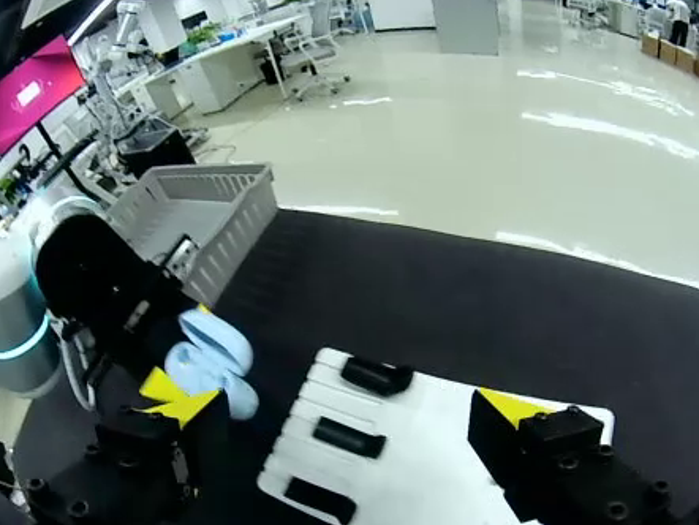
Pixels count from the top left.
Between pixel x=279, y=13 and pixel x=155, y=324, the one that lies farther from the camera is pixel x=279, y=13.
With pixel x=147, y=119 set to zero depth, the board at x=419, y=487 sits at -7 feet.
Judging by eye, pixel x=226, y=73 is 11 feet from the camera.
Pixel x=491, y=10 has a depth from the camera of 9 feet.
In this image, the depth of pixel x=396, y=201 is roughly 5 feet.
